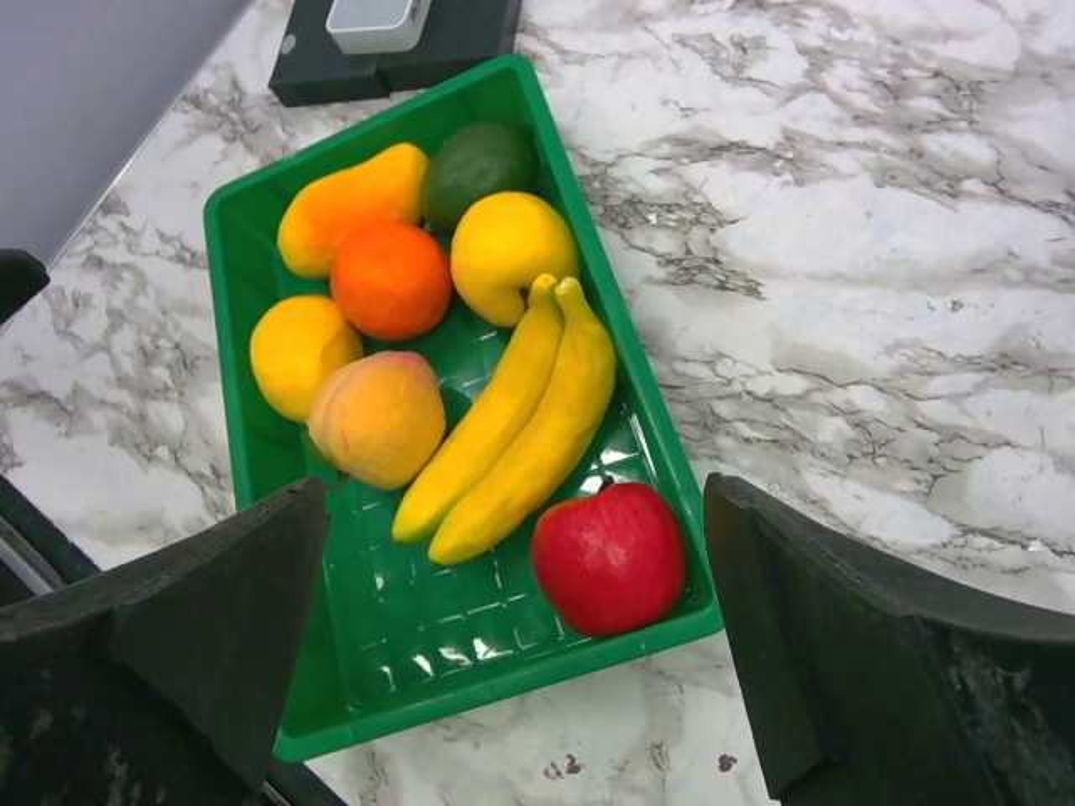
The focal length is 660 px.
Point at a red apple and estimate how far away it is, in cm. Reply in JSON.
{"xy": [607, 553], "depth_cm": 30.4}
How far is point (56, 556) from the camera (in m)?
0.478
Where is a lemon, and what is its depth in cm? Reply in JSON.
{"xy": [304, 340], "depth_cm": 39.9}
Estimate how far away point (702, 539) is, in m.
0.301
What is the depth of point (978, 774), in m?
0.061
